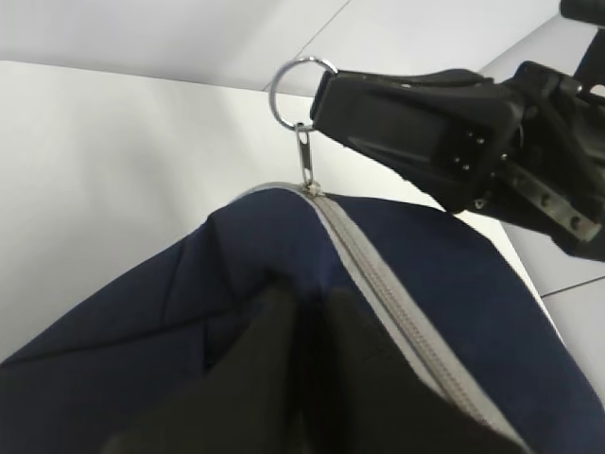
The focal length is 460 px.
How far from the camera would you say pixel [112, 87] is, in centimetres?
Relative to the camera, pixel [112, 87] sits at a depth of 38.3 centimetres.

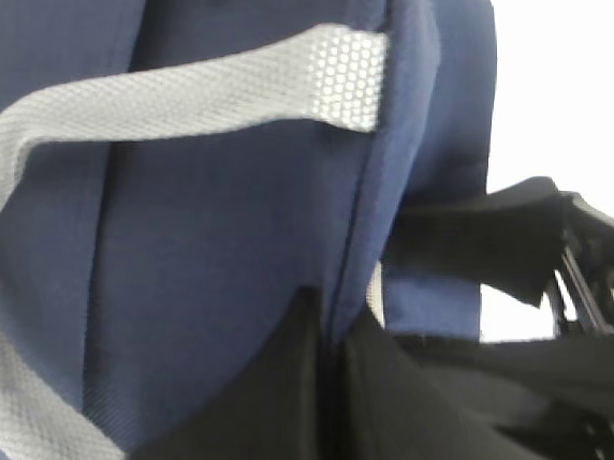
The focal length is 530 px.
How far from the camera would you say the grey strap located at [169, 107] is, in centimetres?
Relative to the camera, the grey strap located at [169, 107] sits at a depth of 11.6 centimetres.

